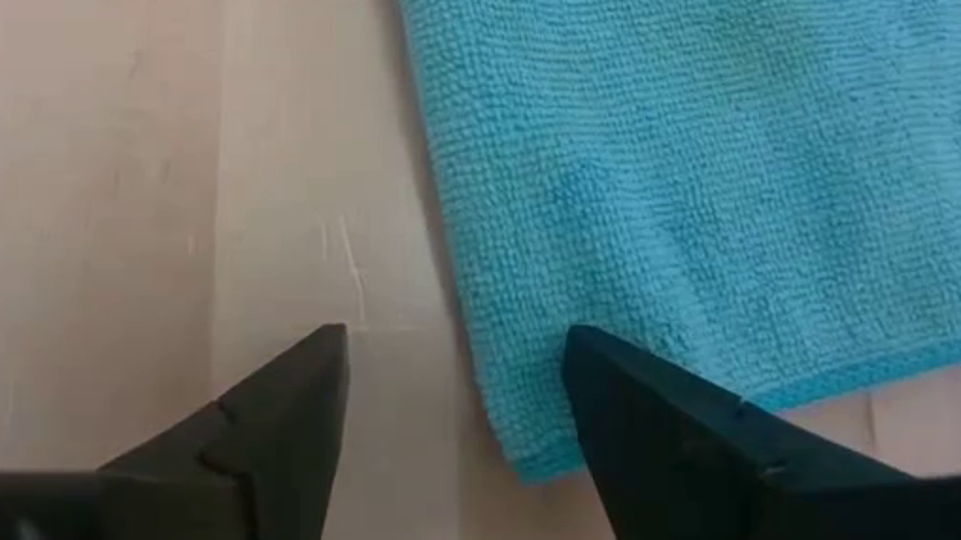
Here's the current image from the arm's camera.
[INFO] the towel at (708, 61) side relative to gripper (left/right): Right
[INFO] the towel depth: 12 centimetres
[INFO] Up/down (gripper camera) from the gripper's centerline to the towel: Up
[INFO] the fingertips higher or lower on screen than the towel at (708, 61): Lower
